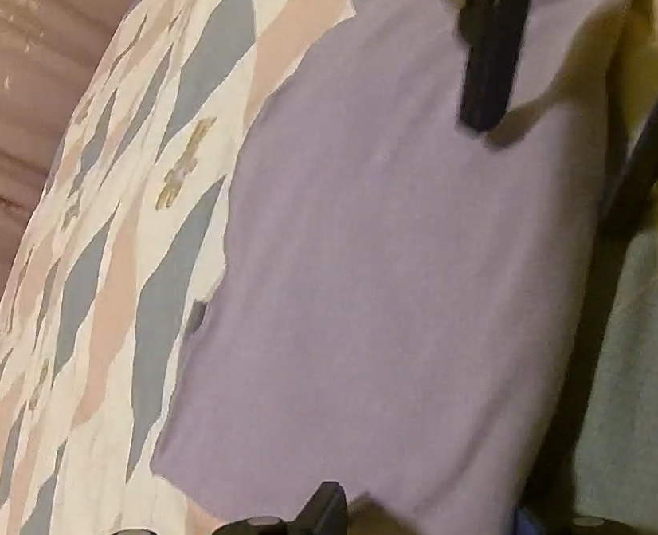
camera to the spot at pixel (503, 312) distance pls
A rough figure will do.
147 millimetres
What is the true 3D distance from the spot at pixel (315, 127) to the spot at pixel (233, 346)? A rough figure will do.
98 millimetres
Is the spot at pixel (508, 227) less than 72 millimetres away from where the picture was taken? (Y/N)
N
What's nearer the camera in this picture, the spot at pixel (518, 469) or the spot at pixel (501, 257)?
the spot at pixel (518, 469)
